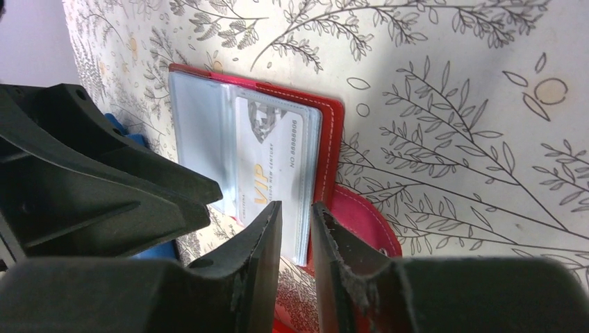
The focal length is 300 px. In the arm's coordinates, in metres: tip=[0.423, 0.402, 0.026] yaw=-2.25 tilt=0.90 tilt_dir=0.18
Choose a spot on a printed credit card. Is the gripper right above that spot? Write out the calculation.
Printed credit card: pixel (271, 126)
Going straight down, the gripper lands at: (308, 200)
Error right in the image ~ -0.025 m
Error up in the image ~ 0.035 m
Image right, in the arm's axes = (cos(yaw), sin(yaw)) = (cos(-2.25), sin(-2.25)) = (-0.628, -0.778)
Image up, in the arm's axes = (-sin(yaw), cos(yaw)) = (0.778, -0.628)
Move = error right * image right + error up * image up = -0.025 * (-0.628, -0.778) + 0.035 * (0.778, -0.628) = (0.043, -0.003) m
Target = tip + move = (0.423, 0.402) + (0.043, -0.003) = (0.466, 0.399) m
Length of the move = sqrt(0.043**2 + (-0.003)**2) = 0.043 m
Lined up (within 0.02 m)? 0.043 >= 0.02, so no
